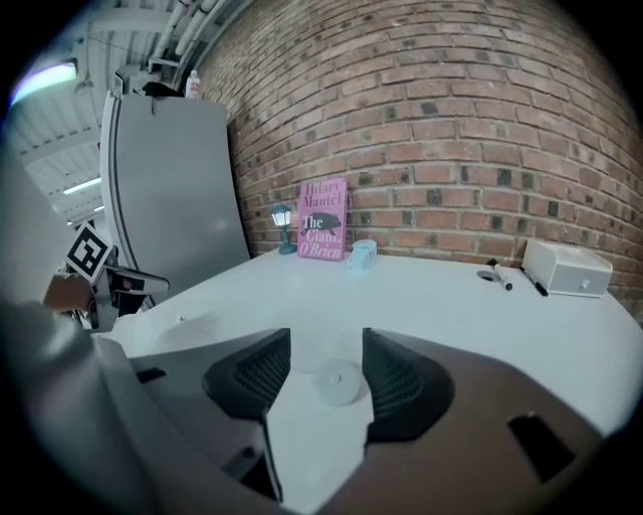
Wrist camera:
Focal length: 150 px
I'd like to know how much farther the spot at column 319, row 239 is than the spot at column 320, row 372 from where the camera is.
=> Around 30.4 cm, I think.
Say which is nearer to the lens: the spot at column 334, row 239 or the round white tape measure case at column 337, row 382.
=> The round white tape measure case at column 337, row 382 is closer to the camera.
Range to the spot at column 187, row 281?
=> The depth is 49.6 cm.
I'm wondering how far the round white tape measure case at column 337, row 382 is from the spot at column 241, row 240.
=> Looks like 74.1 cm.
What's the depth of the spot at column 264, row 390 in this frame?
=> Somewhere near 6.1 cm.
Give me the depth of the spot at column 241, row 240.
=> The camera is 70.1 cm from the spot at column 241, row 240.
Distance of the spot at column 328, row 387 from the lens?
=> It's roughly 13.1 cm from the lens.
